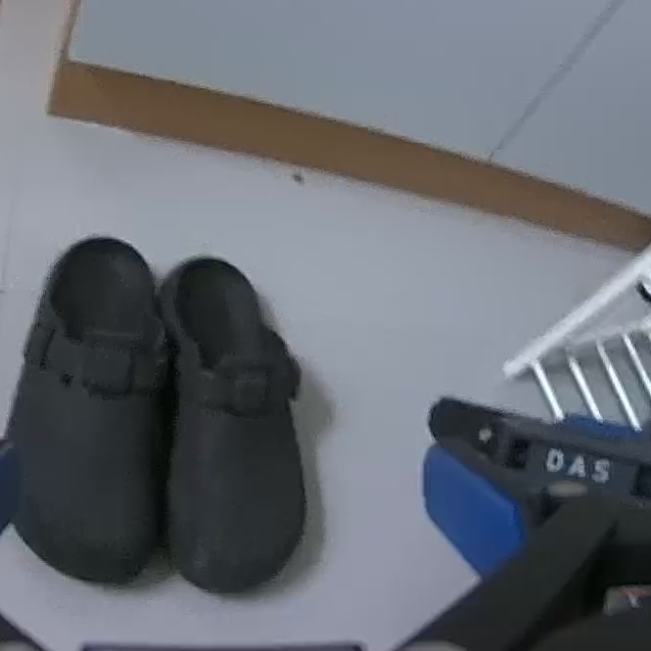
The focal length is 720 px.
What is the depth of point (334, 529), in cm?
59.6
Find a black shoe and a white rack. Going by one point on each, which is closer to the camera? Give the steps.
Black shoe: pixel (235, 482), depth ≈ 51.9 cm
White rack: pixel (648, 357), depth ≈ 86.1 cm
Depths: 51.9 < 86.1
Closer: black shoe
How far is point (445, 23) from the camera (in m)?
0.653
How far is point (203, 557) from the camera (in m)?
0.497
